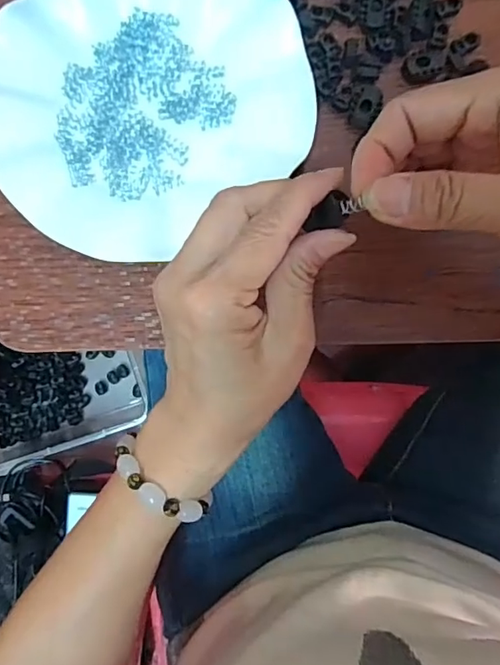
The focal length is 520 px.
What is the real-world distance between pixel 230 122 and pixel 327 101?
0.193ft

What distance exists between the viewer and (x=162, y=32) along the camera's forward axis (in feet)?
0.99

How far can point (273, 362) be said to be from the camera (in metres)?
0.23

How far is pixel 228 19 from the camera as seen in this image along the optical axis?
0.30 metres

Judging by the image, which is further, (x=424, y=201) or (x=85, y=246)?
(x=85, y=246)

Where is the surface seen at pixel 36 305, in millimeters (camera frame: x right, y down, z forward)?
(-131, -16, 308)

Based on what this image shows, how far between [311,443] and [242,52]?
311 mm

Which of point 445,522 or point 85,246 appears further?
point 445,522

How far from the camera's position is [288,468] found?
1.426 ft

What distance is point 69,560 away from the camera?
276mm

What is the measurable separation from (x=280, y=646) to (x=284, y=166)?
25.1cm

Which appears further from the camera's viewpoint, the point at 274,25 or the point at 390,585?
the point at 390,585

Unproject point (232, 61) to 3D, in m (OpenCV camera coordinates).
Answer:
(-0.011, -0.159, 0.304)

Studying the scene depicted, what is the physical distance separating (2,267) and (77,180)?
0.07m

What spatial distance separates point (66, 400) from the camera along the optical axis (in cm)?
79.0

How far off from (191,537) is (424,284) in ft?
0.85

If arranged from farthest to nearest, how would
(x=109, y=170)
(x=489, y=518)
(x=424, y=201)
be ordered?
(x=489, y=518)
(x=109, y=170)
(x=424, y=201)

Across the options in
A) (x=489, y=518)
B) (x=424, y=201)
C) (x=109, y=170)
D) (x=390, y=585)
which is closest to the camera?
(x=424, y=201)

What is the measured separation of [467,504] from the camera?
44.8cm

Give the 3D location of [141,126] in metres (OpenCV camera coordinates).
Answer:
(-0.065, -0.123, 0.304)

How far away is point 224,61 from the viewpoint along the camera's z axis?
30.5 cm

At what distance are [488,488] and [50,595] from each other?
13.56 inches

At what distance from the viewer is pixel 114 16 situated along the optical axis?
300mm
